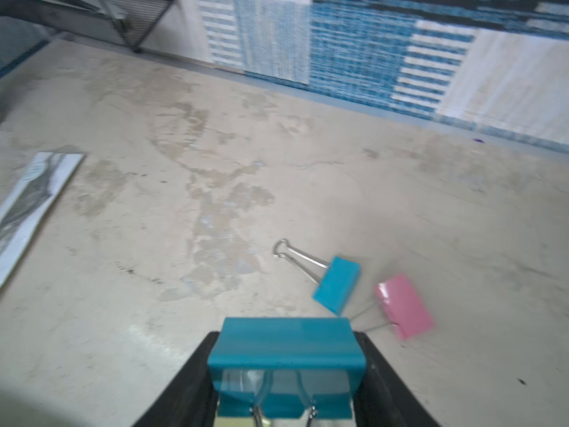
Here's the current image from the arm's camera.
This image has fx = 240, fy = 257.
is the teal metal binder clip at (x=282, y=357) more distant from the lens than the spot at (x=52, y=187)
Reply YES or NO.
NO.
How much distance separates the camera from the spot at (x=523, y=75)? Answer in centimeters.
Roughly 29.3 centimeters from the viewpoint.
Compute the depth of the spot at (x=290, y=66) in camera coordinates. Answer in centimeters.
Roughly 41.6 centimeters from the viewpoint.
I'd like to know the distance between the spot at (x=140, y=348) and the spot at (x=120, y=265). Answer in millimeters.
Best guess: 97 millimeters.
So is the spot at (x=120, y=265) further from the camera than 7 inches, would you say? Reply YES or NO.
YES.
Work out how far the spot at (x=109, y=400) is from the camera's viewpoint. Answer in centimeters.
That's 23.2 centimeters.
